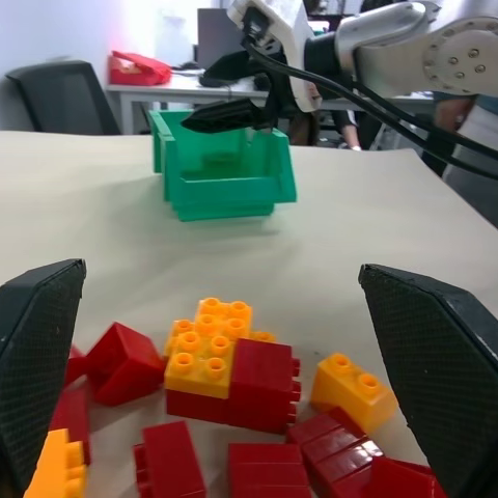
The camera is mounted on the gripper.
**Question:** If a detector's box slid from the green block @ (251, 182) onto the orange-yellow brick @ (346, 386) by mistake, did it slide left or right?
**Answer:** right

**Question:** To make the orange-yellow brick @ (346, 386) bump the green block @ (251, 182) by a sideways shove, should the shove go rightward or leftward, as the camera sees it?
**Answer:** leftward

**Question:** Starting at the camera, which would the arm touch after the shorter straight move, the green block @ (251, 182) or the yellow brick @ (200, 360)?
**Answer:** the yellow brick

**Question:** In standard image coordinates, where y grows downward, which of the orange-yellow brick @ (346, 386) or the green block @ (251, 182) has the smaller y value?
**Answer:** the green block

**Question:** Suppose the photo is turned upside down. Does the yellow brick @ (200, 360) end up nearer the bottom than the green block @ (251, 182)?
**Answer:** no

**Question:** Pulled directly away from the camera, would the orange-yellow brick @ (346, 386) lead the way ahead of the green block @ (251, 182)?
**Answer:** no

